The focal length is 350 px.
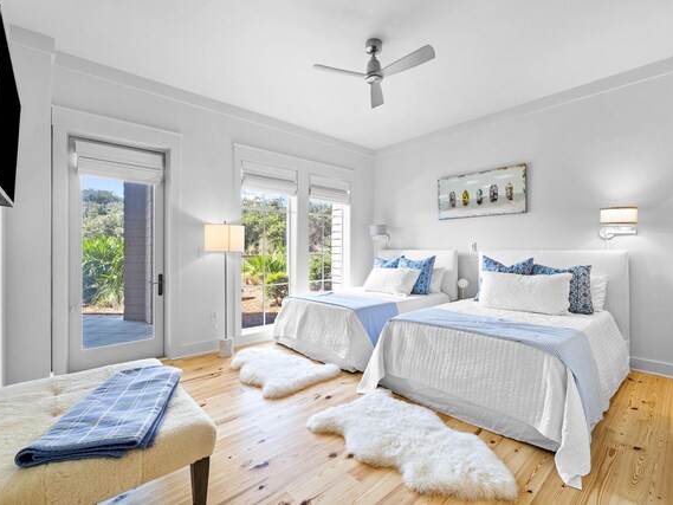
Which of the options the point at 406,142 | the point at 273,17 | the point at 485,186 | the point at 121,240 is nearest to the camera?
the point at 273,17

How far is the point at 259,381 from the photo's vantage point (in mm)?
2955

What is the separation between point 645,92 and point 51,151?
16.8ft

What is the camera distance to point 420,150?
4861 mm

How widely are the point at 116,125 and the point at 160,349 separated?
2.20 m

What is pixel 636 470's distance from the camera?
1785 millimetres

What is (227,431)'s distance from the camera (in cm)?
225

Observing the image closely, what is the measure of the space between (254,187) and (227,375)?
215 centimetres

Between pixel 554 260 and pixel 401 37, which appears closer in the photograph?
pixel 401 37

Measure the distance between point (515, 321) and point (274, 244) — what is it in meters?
2.92

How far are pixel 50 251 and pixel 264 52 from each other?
233cm

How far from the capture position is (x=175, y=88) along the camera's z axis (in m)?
3.56

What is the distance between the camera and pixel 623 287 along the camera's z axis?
309cm

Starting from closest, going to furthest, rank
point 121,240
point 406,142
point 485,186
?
point 121,240 < point 485,186 < point 406,142

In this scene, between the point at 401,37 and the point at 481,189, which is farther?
the point at 481,189

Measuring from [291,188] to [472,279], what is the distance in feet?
8.37

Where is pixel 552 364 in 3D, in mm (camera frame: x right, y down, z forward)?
(1217, 631, 1934)

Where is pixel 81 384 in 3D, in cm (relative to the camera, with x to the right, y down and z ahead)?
(-126, 66, 176)

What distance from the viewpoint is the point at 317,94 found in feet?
11.9

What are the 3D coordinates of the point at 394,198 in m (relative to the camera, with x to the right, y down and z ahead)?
(0.88, -0.82, 5.24)

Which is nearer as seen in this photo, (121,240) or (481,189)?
(121,240)

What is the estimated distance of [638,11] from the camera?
2325mm

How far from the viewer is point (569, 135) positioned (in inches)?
138
